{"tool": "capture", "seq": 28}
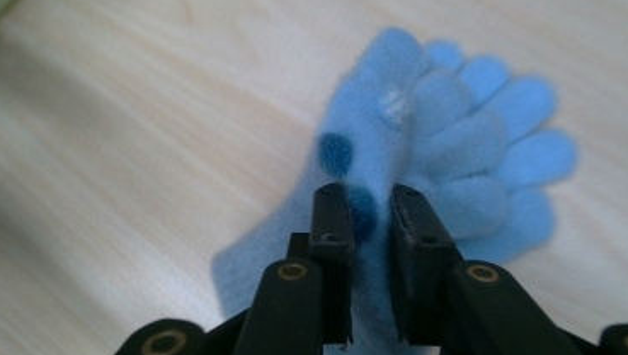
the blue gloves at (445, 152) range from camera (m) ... 0.121
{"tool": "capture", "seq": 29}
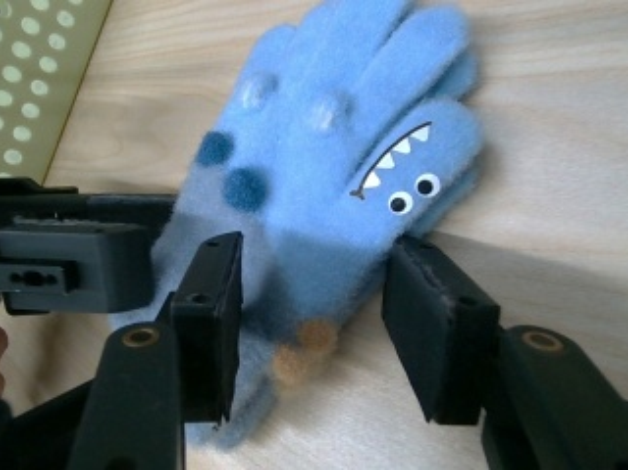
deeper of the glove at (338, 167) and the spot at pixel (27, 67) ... spot at pixel (27, 67)
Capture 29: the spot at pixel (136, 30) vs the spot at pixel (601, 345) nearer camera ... spot at pixel (601, 345)
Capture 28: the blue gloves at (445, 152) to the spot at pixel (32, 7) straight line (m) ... 0.212
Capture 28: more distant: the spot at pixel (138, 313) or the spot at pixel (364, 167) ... spot at pixel (138, 313)
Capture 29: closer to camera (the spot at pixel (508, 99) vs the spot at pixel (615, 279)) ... spot at pixel (615, 279)
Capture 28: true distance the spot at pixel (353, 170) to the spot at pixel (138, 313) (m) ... 0.107
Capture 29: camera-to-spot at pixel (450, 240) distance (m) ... 0.108
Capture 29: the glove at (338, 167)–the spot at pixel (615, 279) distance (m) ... 0.062
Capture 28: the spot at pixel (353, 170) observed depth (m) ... 0.111
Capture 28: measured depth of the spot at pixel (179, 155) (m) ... 0.163
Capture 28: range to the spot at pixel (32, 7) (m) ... 0.192
